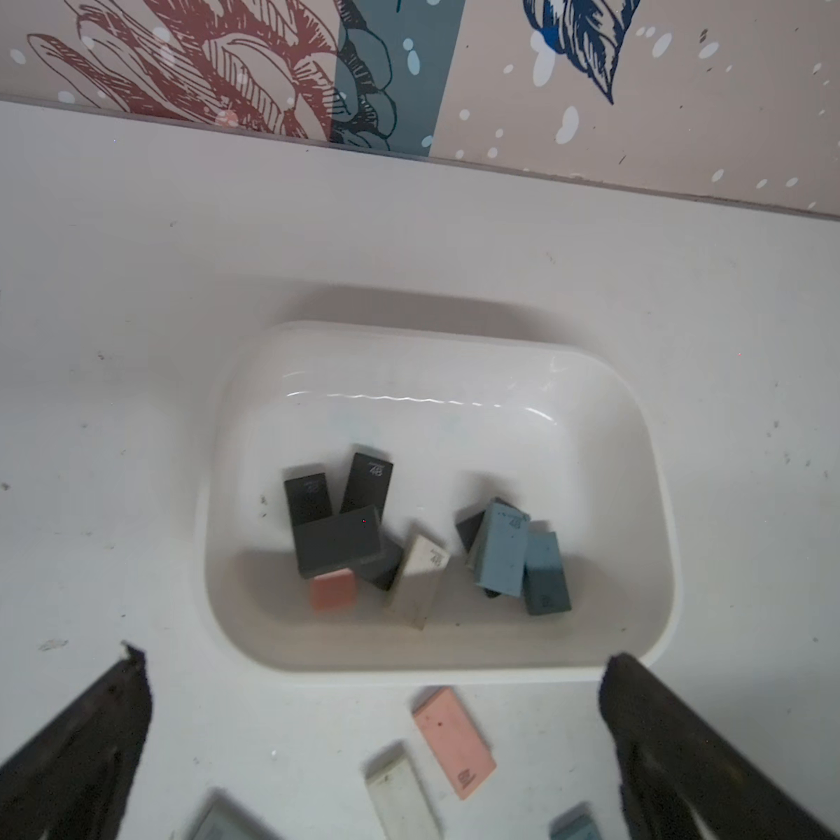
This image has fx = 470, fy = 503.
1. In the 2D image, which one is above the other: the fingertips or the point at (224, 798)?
The fingertips.
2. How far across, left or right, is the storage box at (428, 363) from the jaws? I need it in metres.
0.036 m to the right.
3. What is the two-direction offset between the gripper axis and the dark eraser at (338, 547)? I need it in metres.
0.015 m to the left, 0.079 m down.
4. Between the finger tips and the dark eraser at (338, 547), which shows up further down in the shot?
The finger tips.
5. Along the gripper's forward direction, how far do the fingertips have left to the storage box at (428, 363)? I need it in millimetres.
201 mm.
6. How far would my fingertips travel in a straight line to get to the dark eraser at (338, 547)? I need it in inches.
5.8 in.
